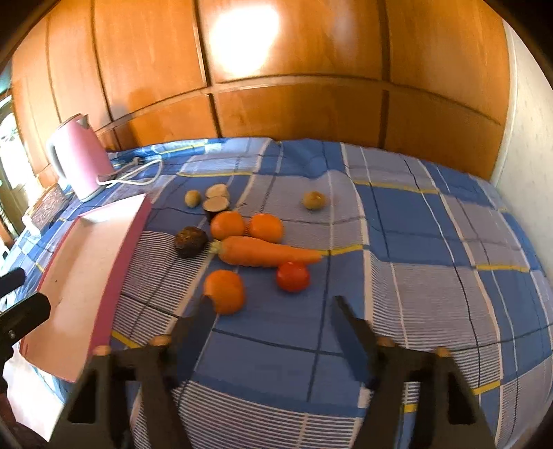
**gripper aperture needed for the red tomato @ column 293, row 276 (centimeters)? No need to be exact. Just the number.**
3

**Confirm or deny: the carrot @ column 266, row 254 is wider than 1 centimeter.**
Yes.

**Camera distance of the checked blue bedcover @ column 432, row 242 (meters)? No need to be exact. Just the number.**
0.22

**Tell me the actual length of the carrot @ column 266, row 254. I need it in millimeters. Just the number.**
99

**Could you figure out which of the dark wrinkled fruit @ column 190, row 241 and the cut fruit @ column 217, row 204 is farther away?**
cut fruit

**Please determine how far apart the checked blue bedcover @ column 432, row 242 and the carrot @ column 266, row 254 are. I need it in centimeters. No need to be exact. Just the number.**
21

